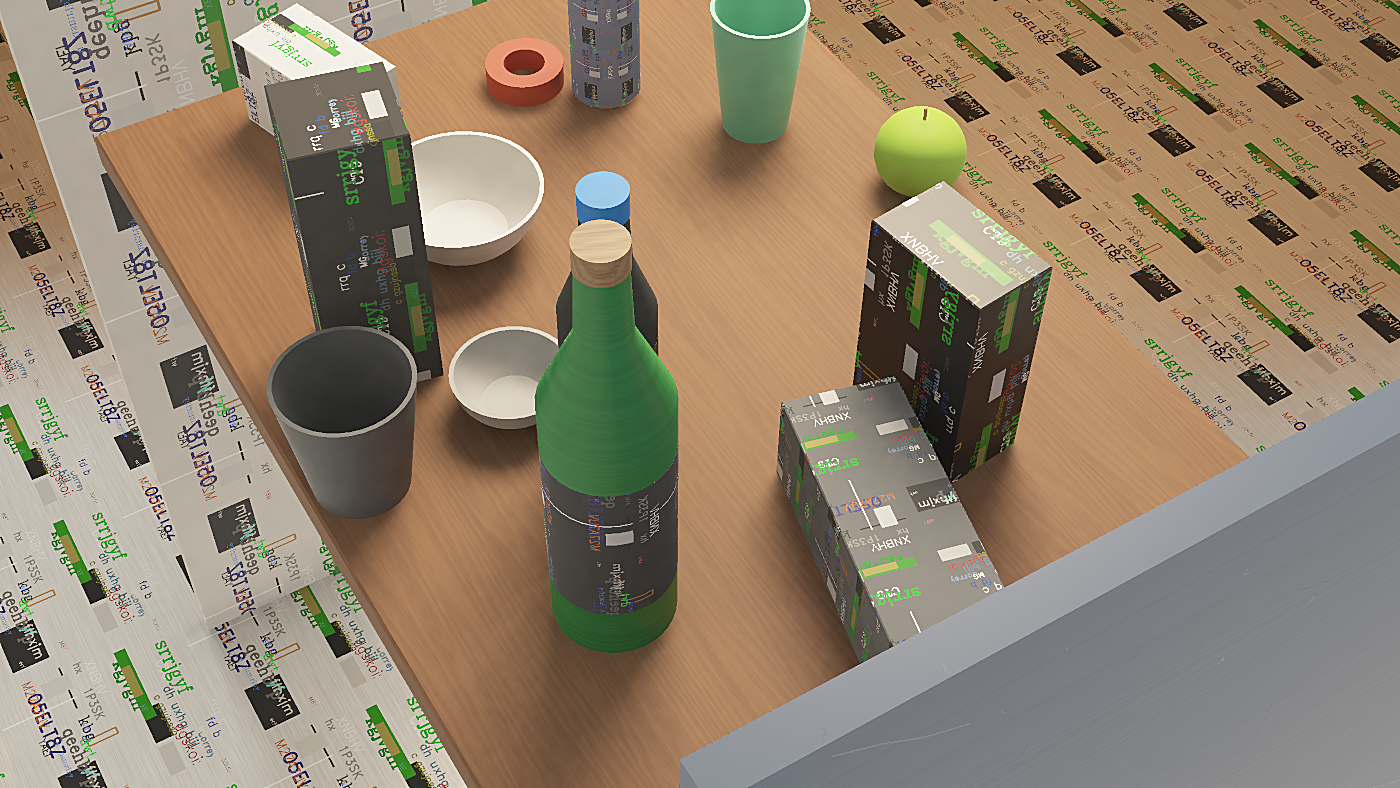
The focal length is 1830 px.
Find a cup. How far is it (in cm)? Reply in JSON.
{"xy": [757, 64], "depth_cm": 131.5}
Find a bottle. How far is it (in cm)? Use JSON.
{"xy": [608, 459], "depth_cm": 94.6}
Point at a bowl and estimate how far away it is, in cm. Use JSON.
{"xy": [502, 375], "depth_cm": 121.9}
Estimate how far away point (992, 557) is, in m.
1.131
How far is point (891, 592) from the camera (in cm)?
102.9
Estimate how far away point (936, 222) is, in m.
1.092
